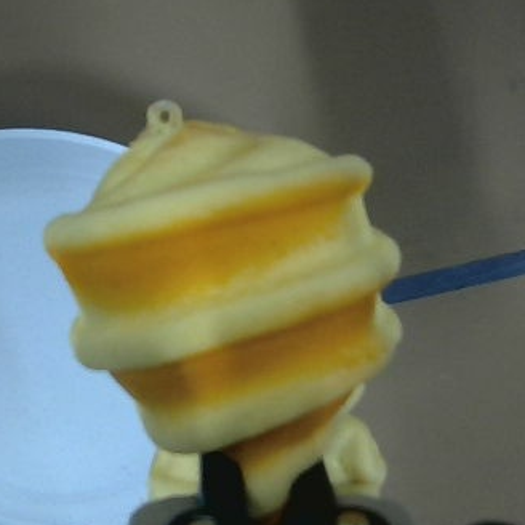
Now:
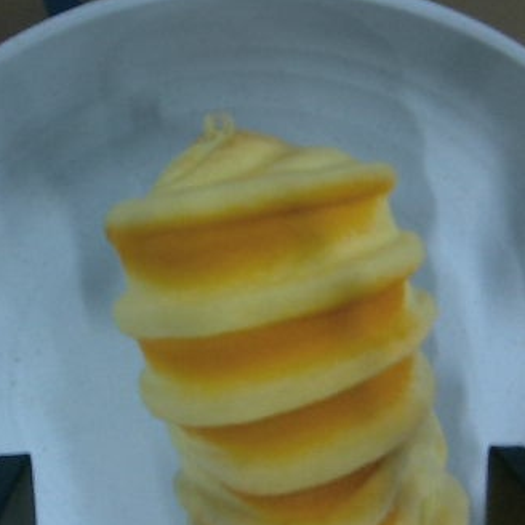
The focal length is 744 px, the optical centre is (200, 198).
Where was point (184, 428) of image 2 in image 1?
moved
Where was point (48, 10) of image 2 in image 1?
out of view
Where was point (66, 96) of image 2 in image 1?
out of view
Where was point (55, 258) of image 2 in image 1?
out of view
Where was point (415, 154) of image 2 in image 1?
hidden
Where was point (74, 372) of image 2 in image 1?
out of view
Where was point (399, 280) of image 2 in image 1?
moved
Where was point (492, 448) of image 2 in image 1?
on the gripper
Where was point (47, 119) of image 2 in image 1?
out of view
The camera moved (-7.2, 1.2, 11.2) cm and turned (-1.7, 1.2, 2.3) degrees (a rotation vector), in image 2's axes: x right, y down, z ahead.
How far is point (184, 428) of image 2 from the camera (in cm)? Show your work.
In image 1: it moved, so can't triangulate
Depth by eye ≈ 14.5 cm
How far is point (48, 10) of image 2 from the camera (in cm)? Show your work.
In image 1: out of view, so can't triangulate
Depth by eye ≈ 16.5 cm
